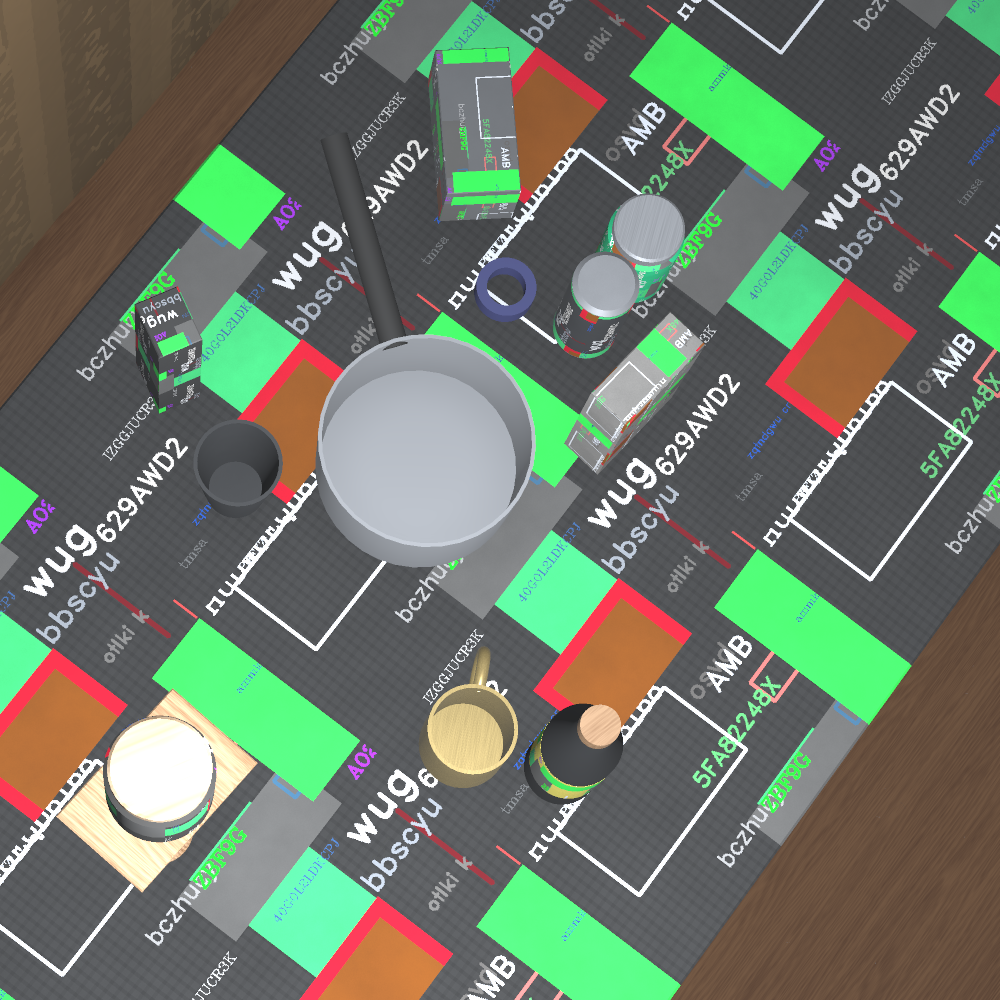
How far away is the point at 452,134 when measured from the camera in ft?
8.38

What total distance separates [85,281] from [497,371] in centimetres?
113.2

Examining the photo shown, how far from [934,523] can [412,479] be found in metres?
0.43

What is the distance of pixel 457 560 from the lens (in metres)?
2.56

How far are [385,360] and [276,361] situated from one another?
0.10 m

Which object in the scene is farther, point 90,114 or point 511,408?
point 90,114

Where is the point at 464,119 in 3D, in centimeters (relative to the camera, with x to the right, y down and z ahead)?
(-2.8, -30.5, 255.7)

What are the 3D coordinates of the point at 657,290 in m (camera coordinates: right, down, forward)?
(0.129, -0.171, 2.605)

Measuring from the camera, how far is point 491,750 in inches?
99.27

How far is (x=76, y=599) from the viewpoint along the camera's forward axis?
2.52 metres

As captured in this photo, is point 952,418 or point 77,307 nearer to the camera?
point 952,418

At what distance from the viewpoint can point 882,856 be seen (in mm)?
3487

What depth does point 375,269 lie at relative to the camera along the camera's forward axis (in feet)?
8.17

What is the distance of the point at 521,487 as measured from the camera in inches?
97.47

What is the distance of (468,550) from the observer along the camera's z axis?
252.7 centimetres

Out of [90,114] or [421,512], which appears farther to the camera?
[90,114]

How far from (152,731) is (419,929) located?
432mm
